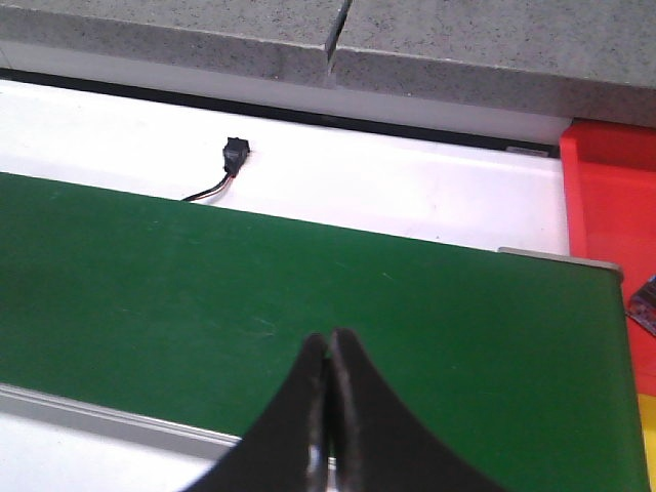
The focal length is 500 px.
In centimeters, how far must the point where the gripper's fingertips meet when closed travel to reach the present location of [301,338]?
18.7

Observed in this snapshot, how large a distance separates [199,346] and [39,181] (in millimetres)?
192

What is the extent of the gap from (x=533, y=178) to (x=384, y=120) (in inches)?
5.94

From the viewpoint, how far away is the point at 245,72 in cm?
47.8

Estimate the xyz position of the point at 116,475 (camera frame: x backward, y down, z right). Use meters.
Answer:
(-0.319, 0.151, -0.131)

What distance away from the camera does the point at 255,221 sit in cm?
35.2

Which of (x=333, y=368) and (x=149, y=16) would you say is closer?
(x=333, y=368)

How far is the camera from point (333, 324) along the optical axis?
1.002ft

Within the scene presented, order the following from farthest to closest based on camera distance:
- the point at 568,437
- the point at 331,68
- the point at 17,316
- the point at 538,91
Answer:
the point at 331,68 → the point at 538,91 → the point at 17,316 → the point at 568,437

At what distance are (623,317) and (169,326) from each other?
275mm

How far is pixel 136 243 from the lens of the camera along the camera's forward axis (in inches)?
13.53

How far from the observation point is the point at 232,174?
46.7 cm

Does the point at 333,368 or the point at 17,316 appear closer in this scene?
the point at 333,368

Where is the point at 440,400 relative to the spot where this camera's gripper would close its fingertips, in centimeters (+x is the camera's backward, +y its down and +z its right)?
(-16.1, 5.9, 6.0)

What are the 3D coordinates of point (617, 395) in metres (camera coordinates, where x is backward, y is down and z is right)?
(-0.279, 0.088, 0.160)

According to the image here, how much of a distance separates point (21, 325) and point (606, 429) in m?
0.337

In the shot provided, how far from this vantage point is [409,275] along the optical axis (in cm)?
32.5

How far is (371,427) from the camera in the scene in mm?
74

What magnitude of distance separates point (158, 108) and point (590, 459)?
48.4 centimetres

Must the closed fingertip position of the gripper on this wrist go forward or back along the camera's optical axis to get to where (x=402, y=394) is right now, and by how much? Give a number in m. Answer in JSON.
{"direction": "forward", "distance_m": 0.163}

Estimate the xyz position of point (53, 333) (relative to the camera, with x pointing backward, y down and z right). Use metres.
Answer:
(-0.304, 0.059, -0.162)

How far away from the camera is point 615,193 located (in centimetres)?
45.5

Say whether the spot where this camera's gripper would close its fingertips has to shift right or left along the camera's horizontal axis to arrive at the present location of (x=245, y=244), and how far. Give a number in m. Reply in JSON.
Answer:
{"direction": "left", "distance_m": 0.057}

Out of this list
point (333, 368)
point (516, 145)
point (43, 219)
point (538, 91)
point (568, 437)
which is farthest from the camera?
point (516, 145)

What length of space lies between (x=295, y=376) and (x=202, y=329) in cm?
22.7

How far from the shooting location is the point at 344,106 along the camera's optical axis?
49.9cm

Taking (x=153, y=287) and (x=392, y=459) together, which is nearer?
(x=392, y=459)
